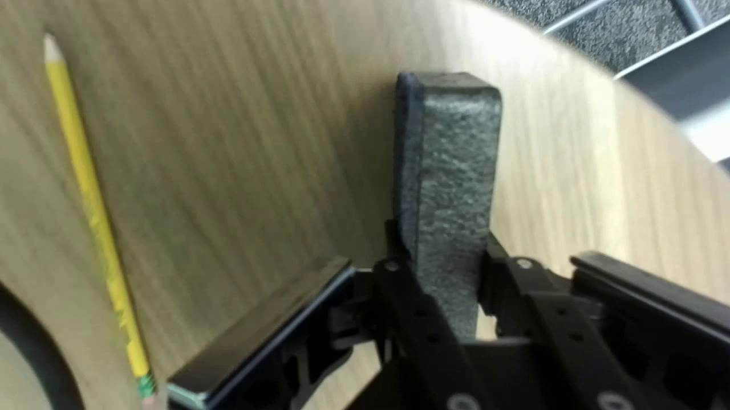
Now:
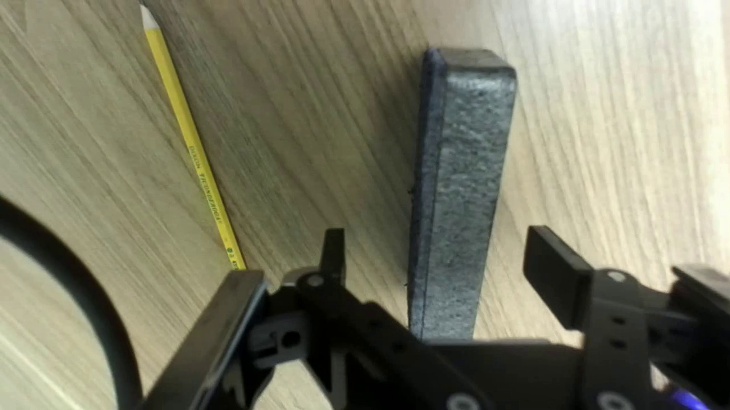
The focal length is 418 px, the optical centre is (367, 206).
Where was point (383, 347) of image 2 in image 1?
on the gripper
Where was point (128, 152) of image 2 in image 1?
[11, 192]
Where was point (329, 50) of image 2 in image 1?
[252, 104]
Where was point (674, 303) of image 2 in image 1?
on the gripper
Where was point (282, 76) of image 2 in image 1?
[199, 125]
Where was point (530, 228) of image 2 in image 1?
moved
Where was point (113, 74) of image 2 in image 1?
[4, 105]
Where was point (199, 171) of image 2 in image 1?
[94, 219]
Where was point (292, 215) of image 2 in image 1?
[200, 276]
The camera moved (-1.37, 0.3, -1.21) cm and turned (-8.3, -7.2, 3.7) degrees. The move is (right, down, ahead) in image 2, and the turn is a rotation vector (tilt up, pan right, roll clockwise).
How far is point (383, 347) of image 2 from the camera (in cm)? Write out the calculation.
In image 1: it moves with the camera, so can't triangulate
Depth by eye ≈ 8.6 cm
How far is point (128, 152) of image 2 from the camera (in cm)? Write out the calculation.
In image 1: (11, 192)
Lens distortion: small
With the camera's turn undone = (11, 192) rotated by (8.3, 7.2, -3.7) degrees = (88, 154)
Shift in x = 88 - 128 = -40 px
Pixels from centre = 88 - 367 = -279 px
Depth = (focal length × move right - pixels from centre × move ahead) / shift = (418 × (-1.37) - (-279) × (-1.21)) / (-40) = (-572.66 - 337.59) / (-40) = -910.25 / (-40) = 22.8 cm
